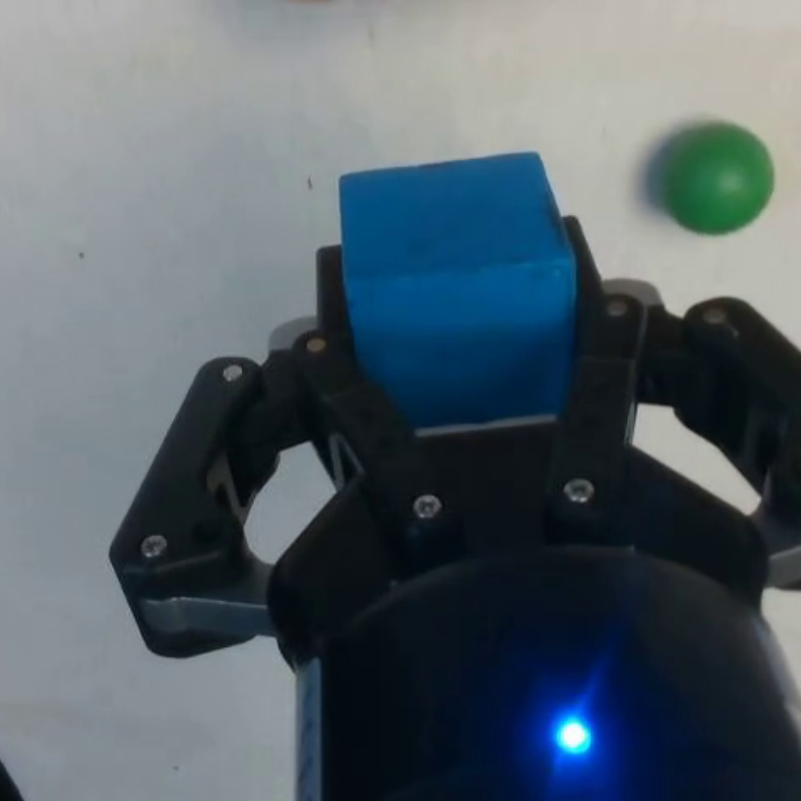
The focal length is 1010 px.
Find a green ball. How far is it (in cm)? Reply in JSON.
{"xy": [713, 176], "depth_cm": 39.6}
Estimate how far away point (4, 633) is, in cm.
63.7
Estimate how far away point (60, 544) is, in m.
0.59
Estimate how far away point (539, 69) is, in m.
0.41
